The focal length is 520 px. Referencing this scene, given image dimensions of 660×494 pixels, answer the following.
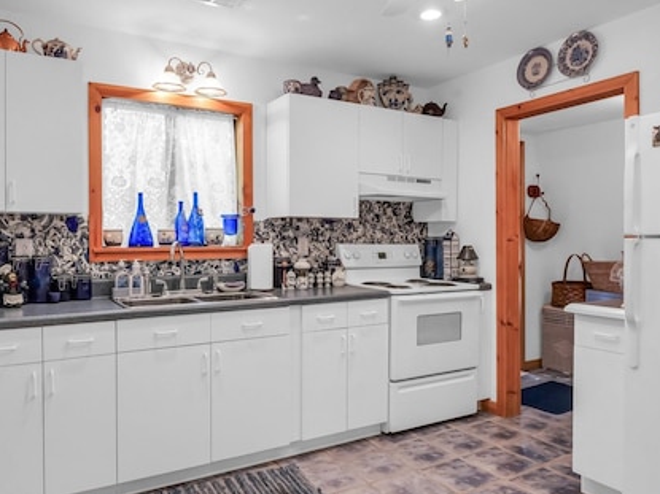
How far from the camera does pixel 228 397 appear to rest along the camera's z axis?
8.94ft

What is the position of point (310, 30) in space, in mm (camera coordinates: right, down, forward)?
(-121, -1291, 3128)

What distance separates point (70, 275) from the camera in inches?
114

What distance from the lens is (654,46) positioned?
9.62 ft

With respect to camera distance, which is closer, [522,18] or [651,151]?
[651,151]

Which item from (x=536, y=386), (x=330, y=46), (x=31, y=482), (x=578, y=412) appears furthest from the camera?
(x=536, y=386)

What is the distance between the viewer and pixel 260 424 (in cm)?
284

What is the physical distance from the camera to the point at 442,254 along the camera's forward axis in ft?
13.8

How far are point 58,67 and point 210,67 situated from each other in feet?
3.30

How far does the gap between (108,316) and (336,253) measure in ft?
6.16

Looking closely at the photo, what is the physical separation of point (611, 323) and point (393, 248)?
1822mm

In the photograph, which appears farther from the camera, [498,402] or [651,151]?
[498,402]

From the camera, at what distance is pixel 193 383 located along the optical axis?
2618mm

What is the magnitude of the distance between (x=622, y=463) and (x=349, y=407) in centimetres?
143

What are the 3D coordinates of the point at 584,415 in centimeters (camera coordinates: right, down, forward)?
(126, 84, 267)

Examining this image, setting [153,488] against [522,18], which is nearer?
[153,488]

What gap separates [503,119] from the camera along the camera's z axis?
379cm

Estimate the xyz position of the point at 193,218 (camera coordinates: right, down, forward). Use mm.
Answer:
(-883, -182, 3303)

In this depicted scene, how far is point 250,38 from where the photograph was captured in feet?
10.5

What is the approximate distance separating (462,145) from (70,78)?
280cm

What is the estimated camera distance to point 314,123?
345 cm

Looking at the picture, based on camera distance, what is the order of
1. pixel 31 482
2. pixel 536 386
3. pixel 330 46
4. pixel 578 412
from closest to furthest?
pixel 31 482 < pixel 578 412 < pixel 330 46 < pixel 536 386

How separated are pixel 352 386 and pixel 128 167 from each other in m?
1.92
